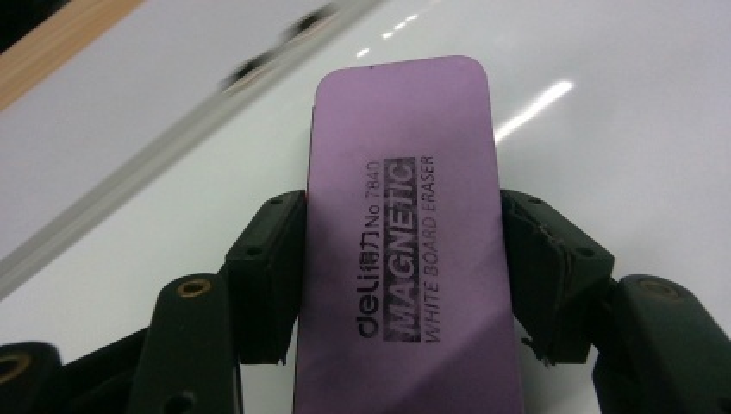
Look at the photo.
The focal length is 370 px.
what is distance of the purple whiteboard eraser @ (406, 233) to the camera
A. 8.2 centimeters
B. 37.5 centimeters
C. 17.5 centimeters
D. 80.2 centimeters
A
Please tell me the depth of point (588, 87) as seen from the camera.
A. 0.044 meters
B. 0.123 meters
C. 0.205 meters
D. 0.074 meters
B
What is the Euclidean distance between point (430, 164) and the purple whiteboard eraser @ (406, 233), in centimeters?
1.7 centimeters
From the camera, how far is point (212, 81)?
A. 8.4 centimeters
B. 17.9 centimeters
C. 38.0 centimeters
B
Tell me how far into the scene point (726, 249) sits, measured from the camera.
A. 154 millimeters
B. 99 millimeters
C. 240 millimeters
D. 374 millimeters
B
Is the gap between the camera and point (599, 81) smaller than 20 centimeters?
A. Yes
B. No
A
